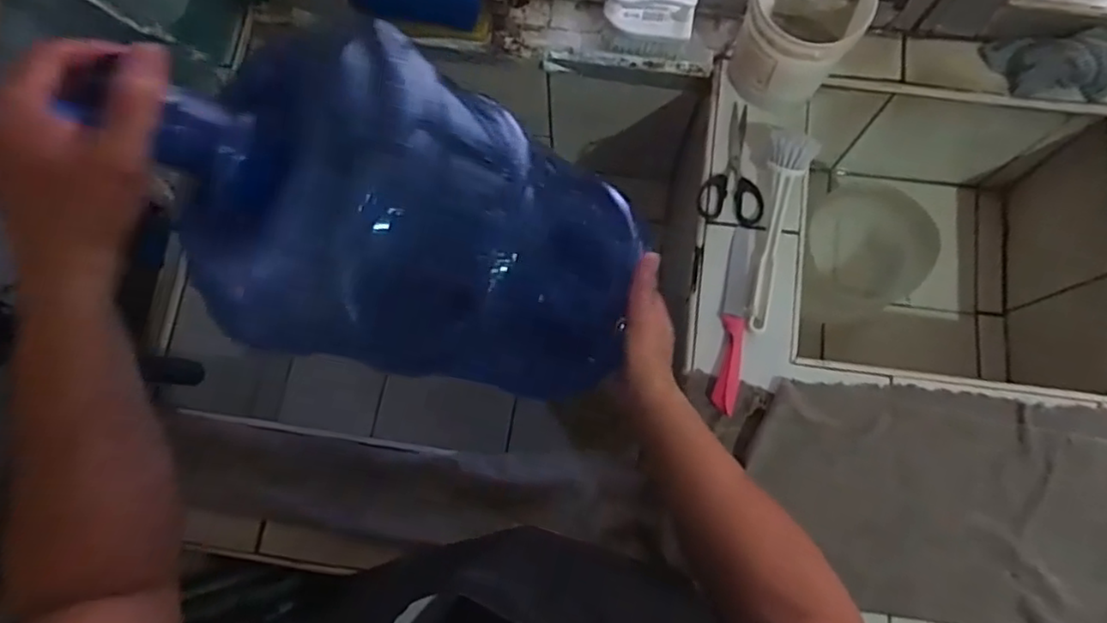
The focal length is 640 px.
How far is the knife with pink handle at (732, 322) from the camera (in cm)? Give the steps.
Edges: (746, 228), (721, 413)
Actual size parallel to the image plane ≈ 19.4 cm
Size in pixels = √((746 − 721)² + (413 − 228)²) = 187 px
Depth = focal length × actual size / size in pixels = 640 × 19.4 / 187 = 66.4 cm
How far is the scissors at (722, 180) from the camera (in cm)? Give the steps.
Edges: (747, 106), (702, 218)
Actual size parallel to the image plane ≈ 13.5 cm
Size in pixels = √((747 − 702)² + (218 − 106)²) = 121 px
Depth = focal length × actual size / size in pixels = 640 × 13.5 / 121 = 71.4 cm
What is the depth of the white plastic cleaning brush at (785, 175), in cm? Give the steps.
Edges: (794, 130), (762, 332)
Actual size parallel to the image plane ≈ 21.4 cm
Size in pixels = √((794 − 762)² + (332 − 130)²) = 205 px
Depth = focal length × actual size / size in pixels = 640 × 21.4 / 205 = 66.8 cm
